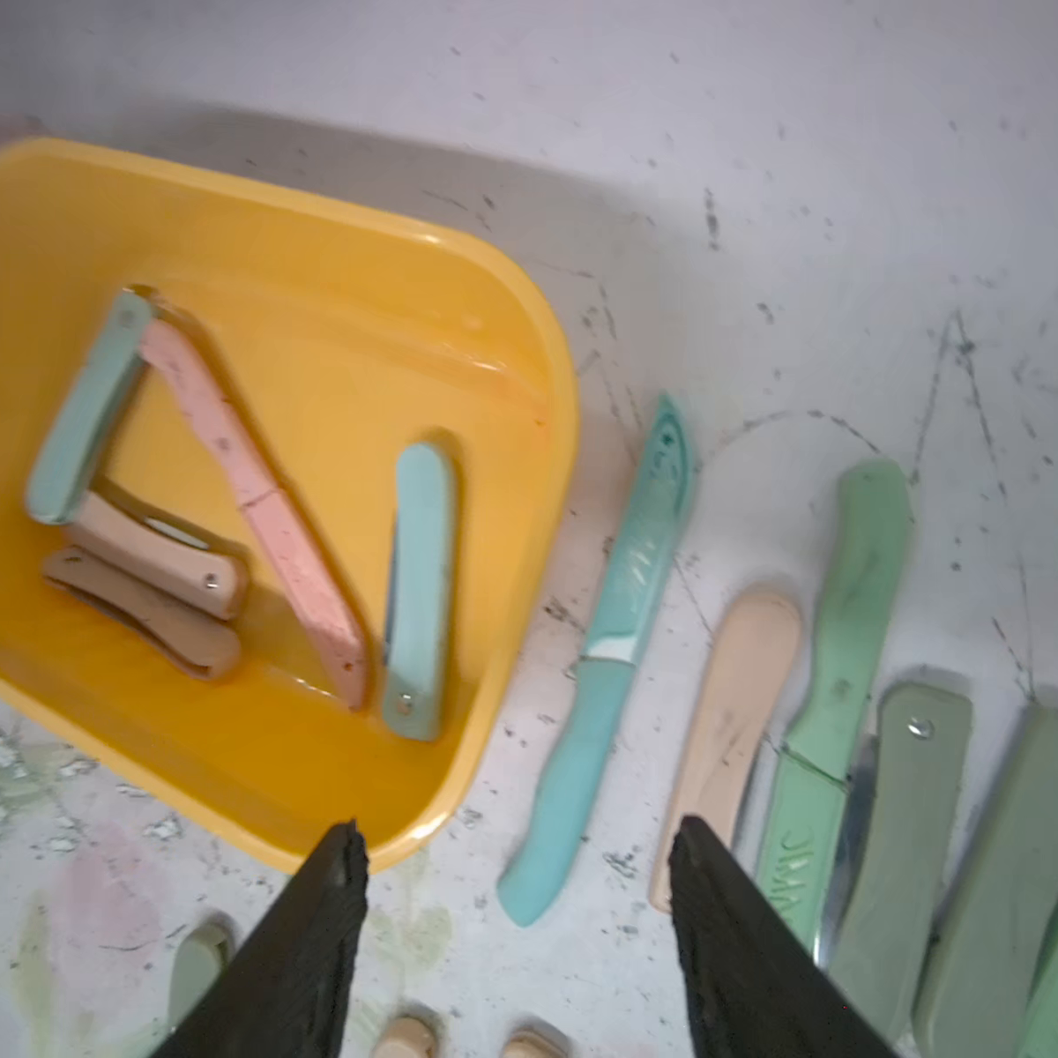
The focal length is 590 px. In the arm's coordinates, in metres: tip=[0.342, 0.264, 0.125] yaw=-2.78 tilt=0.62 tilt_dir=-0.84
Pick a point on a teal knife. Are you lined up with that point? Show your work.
Teal knife: pixel (655, 516)
Where the gripper would land if lowered vertically: (591, 725)
Gap right in the picture ≈ 0.022 m
Gap up in the picture ≈ 0.063 m
Picture right, in the arm's axes = (cos(yaw), sin(yaw)) = (cos(-2.78), sin(-2.78)) = (-0.935, -0.354)
Picture up, in the arm's axes = (-sin(yaw), cos(yaw)) = (0.354, -0.935)
Move = gap right × picture right + gap up × picture up = 0.022 × (-0.935, -0.354) + 0.063 × (0.354, -0.935) = (0.002, -0.067) m
New position = tip + move = (0.342, 0.264) + (0.002, -0.067) = (0.344, 0.197) m
Distance to move = √(0.002² + (-0.067)²) = 0.067 m
Lined up (within 0.02 m)? 0.067 ≥ 0.02, so no
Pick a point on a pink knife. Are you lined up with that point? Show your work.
Pink knife: pixel (267, 509)
Where the gripper would land if lowered vertically: (591, 725)
Gap right in the picture ≈ -0.124 m
Gap up in the picture ≈ 0.069 m
Picture right, in the arm's axes = (cos(yaw), sin(yaw)) = (cos(-2.78), sin(-2.78)) = (-0.935, -0.354)
Picture up, in the arm's axes = (-sin(yaw), cos(yaw)) = (0.354, -0.935)
Move = gap right × picture right + gap up × picture up = -0.124 × (-0.935, -0.354) + 0.069 × (0.354, -0.935) = (0.140, -0.021) m
New position = tip + move = (0.342, 0.264) + (0.140, -0.021) = (0.482, 0.243) m
Distance to move = √(0.140² + (-0.021)²) = 0.142 m
Lined up (within 0.02 m)? 0.142 ≥ 0.02, so no
